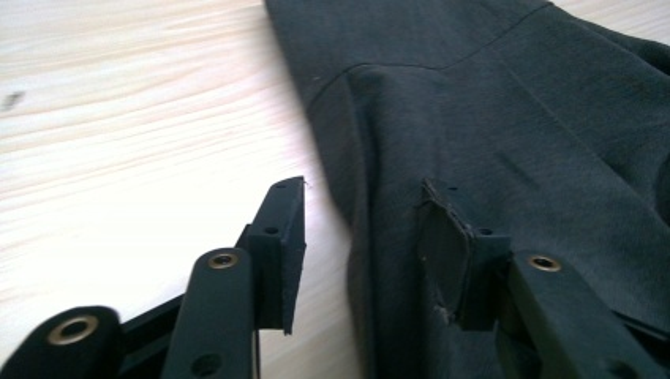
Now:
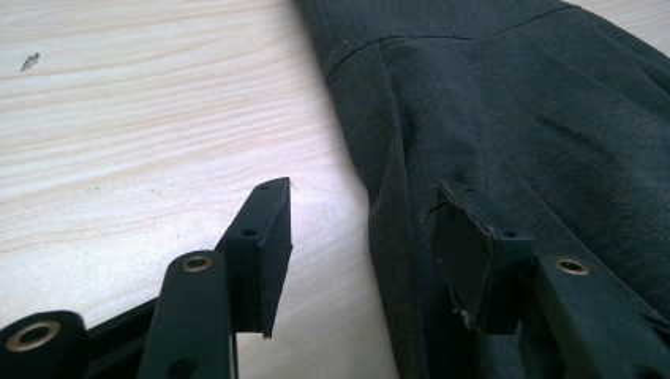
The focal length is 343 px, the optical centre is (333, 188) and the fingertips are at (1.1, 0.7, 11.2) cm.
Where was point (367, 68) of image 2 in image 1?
[337, 105]
